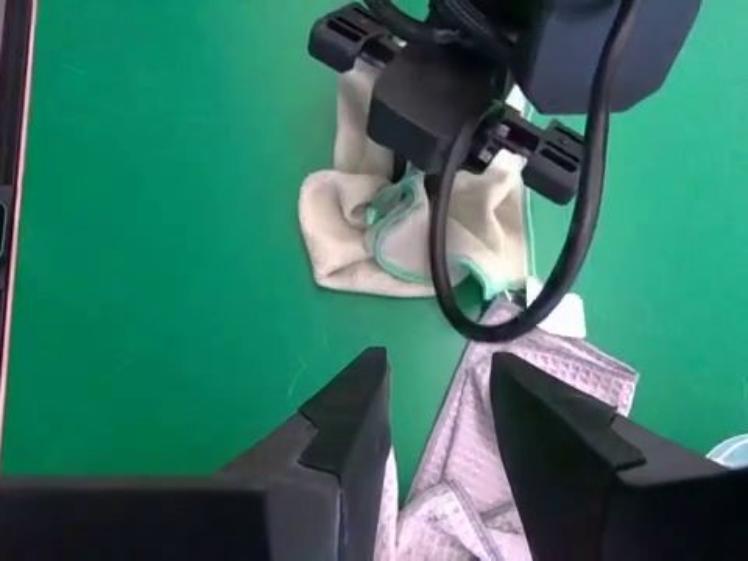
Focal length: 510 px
To bring the towel at (x=363, y=212) to the small white tag at (x=564, y=324), is the motion to the right or to the left in the image?
right

Moving 37 centimeters along the pointing direction, do the gripper's fingertips undershoot the small white tag at (x=564, y=324)?
nope

If the towel at (x=363, y=212) were slid to the small white tag at (x=564, y=324), which way would it move in the image, down or up?
down

